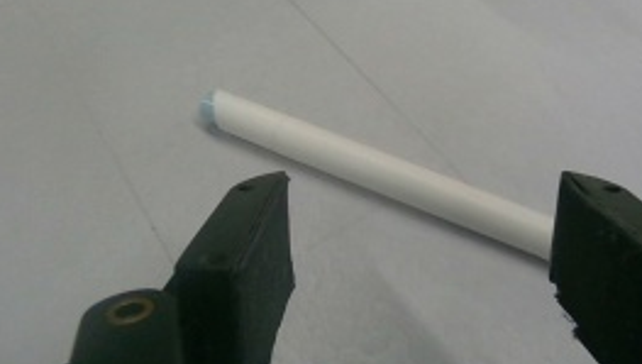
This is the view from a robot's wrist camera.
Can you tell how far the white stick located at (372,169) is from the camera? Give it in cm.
approx. 16.7 centimetres

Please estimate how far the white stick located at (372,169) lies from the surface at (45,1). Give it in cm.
approx. 15.8 centimetres

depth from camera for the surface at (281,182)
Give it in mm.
approx. 98 millimetres

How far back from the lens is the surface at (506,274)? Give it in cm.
approx. 15.6 centimetres

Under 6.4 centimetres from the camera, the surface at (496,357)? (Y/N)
N

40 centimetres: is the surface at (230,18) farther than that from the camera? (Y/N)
N

